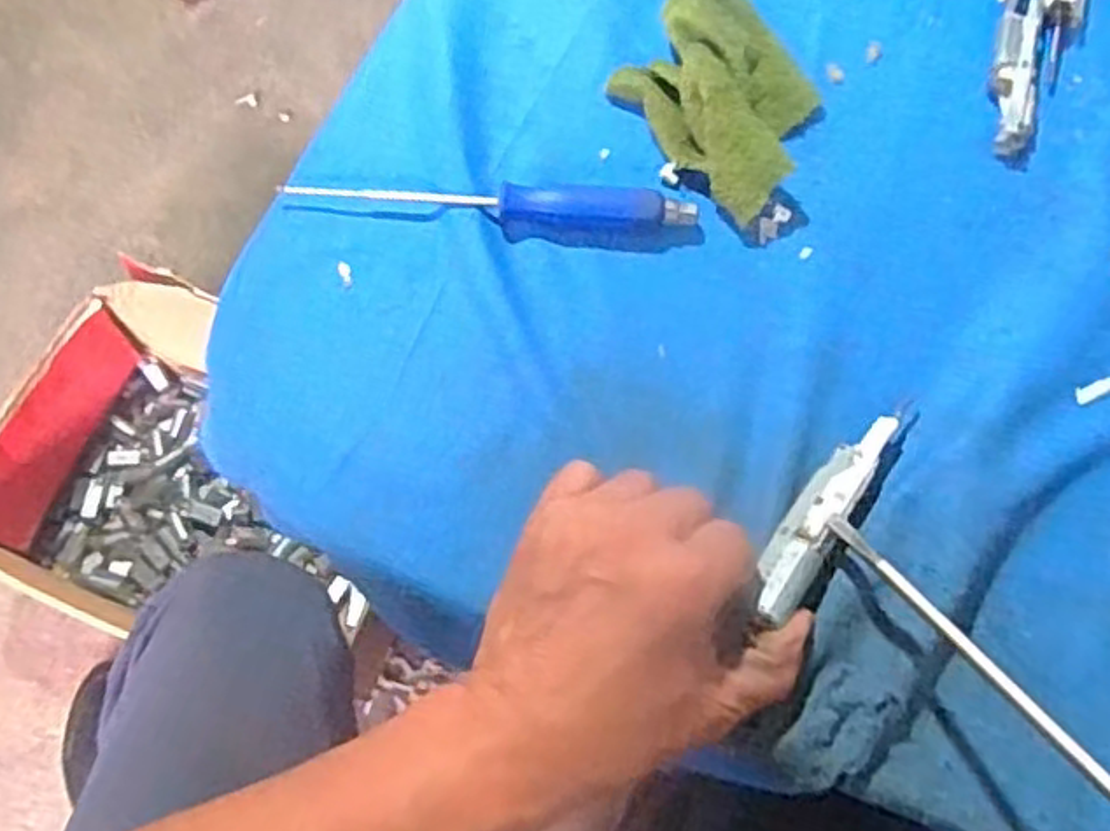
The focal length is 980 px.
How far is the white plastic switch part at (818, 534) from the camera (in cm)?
38.0
